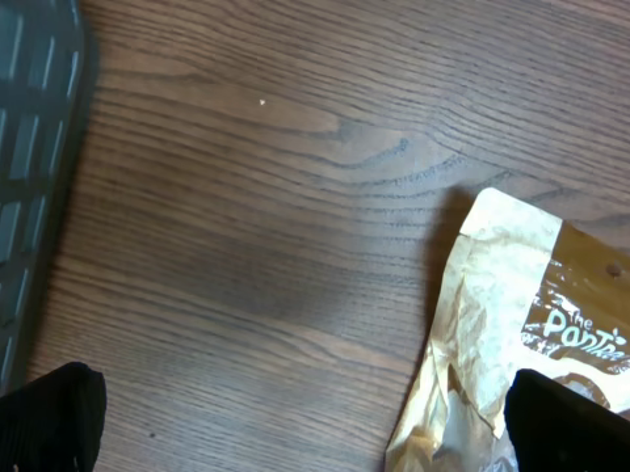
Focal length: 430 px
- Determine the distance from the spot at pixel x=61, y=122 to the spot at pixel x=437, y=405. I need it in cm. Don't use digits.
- Twenty-five centimetres.
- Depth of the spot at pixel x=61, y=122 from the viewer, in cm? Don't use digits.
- Nineteen centimetres.
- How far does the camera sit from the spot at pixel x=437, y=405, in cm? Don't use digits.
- Twenty-five centimetres.
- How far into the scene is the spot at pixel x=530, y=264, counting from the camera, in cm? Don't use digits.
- Twenty-one centimetres.
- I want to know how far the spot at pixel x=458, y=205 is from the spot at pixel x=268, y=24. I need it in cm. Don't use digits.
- Fifteen centimetres.
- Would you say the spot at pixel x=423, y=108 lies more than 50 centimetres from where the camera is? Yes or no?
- No.
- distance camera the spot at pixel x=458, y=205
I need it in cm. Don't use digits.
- Twenty-five centimetres.
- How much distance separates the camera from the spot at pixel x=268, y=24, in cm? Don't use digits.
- Twenty-three centimetres.
